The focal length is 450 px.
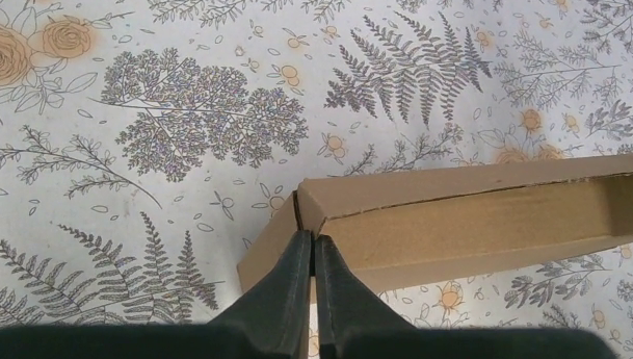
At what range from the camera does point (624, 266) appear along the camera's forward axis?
36.4cm

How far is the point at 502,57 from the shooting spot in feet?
1.27

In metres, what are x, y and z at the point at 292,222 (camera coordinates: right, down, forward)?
(-0.009, 0.016, 0.164)

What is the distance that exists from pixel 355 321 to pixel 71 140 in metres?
0.24

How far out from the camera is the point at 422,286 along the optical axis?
0.30 metres

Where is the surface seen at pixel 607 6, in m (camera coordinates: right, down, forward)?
(0.298, -0.177, 0.453)

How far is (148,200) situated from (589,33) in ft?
1.42

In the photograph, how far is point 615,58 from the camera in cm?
43.4

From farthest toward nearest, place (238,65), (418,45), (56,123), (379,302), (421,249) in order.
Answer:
(418,45) → (238,65) → (56,123) → (421,249) → (379,302)

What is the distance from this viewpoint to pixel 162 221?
10.44 inches

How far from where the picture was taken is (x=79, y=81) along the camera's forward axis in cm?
27.3

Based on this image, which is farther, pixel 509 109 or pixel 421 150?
pixel 509 109

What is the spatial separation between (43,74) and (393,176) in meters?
0.23

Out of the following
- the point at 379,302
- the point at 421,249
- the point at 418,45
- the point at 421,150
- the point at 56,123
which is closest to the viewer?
the point at 379,302

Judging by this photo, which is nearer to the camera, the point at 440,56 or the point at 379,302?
the point at 379,302

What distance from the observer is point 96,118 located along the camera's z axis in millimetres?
270

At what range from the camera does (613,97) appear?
16.45 inches

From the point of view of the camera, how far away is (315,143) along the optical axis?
1.016 feet

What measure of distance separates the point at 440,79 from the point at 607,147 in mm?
175

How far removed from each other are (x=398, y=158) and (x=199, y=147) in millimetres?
141

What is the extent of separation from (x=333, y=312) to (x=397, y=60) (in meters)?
0.30

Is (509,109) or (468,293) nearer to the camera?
(468,293)

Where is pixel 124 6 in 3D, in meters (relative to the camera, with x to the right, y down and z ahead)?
(-0.126, -0.113, 0.295)
